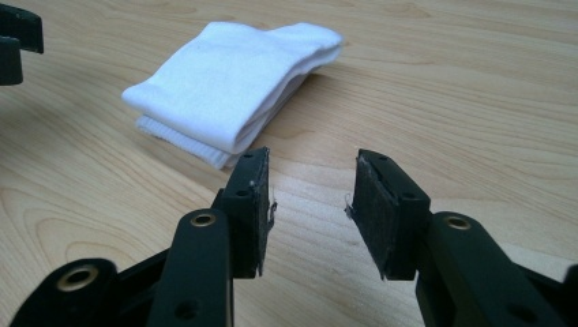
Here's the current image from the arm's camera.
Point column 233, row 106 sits 0.152m from the camera.
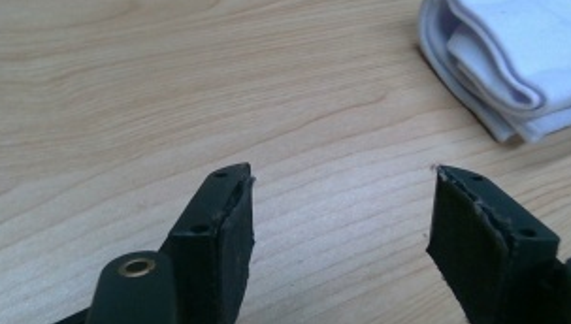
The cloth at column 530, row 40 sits 0.184m from the camera.
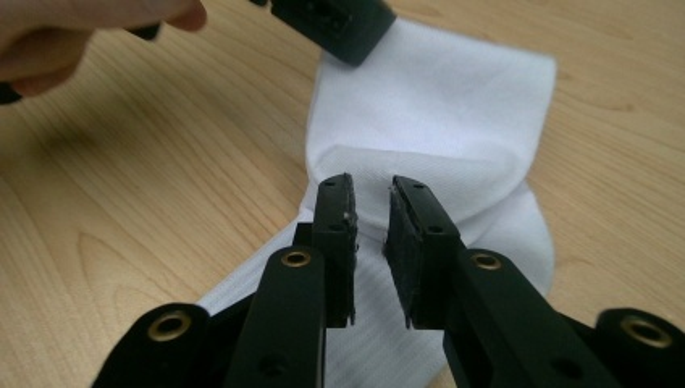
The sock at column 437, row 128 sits 0.117m from the camera.
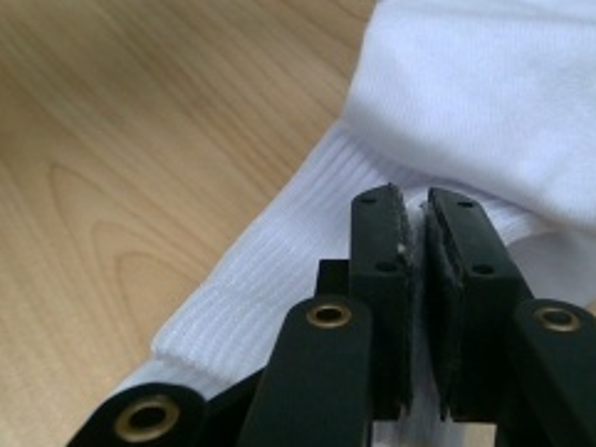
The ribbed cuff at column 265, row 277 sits 0.148m from the camera.
